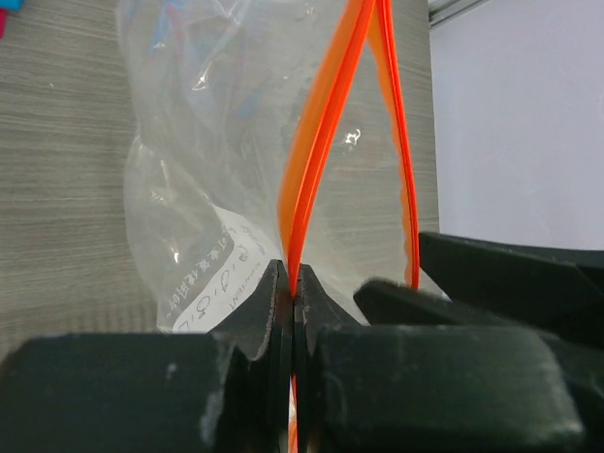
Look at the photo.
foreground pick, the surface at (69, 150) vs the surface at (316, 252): surface at (69, 150)
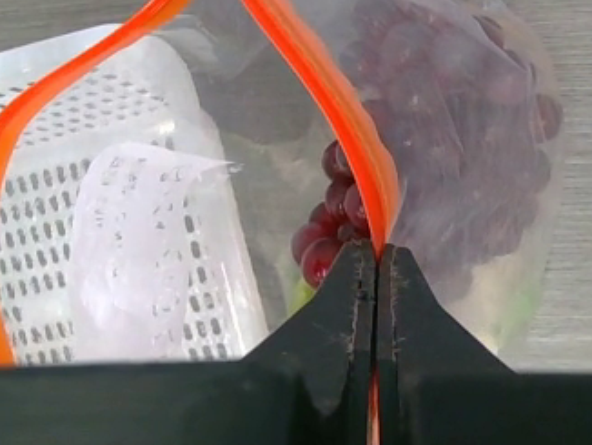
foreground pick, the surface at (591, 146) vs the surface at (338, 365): surface at (338, 365)
